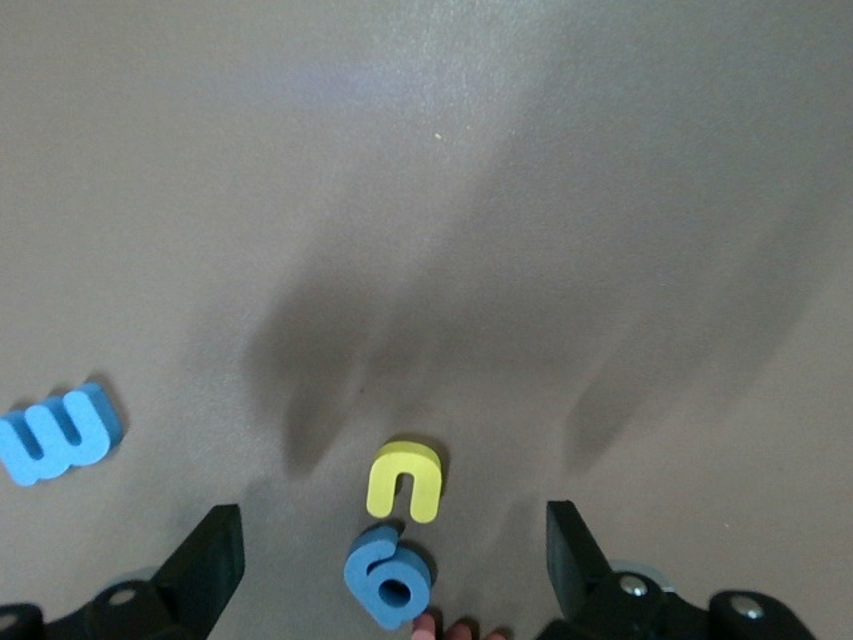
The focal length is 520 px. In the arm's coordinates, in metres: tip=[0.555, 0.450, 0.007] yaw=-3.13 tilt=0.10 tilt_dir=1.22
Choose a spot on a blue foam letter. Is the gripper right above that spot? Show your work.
Blue foam letter: pixel (387, 576)
Where the gripper would land: (396, 505)
Offset right in the picture ≈ -0.003 m
Offset up in the picture ≈ -0.026 m
Picture right, in the arm's axes = (cos(yaw), sin(yaw)) = (cos(-3.13), sin(-3.13)) = (-1.000, -0.012)
Picture up, in the arm's axes = (-sin(yaw), cos(yaw)) = (0.012, -1.000)
Move = offset right · picture right + offset up · picture up = -0.003 · (-1.000, -0.012) + (-0.026) · (0.012, -1.000) = (0.003, 0.026) m
Goal = tip + move = (0.555, 0.450) + (0.003, 0.026) = (0.558, 0.476) m
Length of the move = √(0.003² + 0.026²) = 0.026 m
Lined up (within 0.02 m)? 0.026 ≥ 0.02, so no
